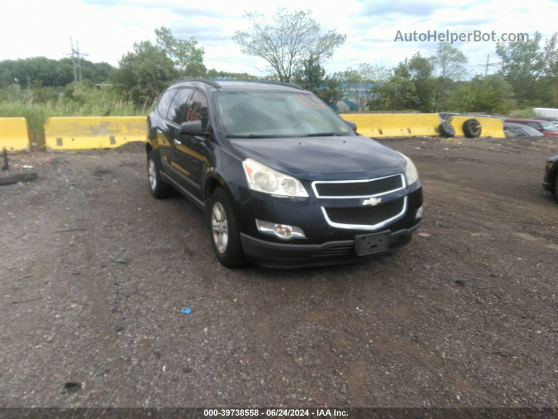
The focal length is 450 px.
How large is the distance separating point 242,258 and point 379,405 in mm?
1939

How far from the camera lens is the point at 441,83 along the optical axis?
45000 millimetres

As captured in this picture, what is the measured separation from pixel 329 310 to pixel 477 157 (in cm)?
916

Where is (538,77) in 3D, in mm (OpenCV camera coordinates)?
(31431, -15920, 54781)

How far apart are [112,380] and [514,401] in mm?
2385

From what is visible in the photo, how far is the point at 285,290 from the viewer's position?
3.95 metres

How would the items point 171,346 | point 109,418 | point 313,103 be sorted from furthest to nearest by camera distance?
point 313,103 → point 171,346 → point 109,418

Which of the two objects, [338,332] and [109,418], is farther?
[338,332]

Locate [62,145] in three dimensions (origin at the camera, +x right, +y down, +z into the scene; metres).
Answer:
(-4.97, -1.47, 10.39)

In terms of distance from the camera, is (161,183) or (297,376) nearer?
(297,376)

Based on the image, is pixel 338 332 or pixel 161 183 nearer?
pixel 338 332

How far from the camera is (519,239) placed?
527 cm

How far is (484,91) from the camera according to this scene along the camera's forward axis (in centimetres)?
4034

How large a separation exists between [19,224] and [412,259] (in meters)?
4.74

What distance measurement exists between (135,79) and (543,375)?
2826 cm

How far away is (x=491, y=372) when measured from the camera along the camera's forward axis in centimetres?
287

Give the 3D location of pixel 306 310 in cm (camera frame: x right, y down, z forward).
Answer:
(22, 80, 361)

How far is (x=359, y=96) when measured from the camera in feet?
130

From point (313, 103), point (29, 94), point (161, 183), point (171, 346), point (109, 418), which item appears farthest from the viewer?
point (29, 94)

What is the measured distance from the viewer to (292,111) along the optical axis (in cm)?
523

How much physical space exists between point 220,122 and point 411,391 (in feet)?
10.4

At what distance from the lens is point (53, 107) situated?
1325 cm

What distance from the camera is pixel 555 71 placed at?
53.9 meters
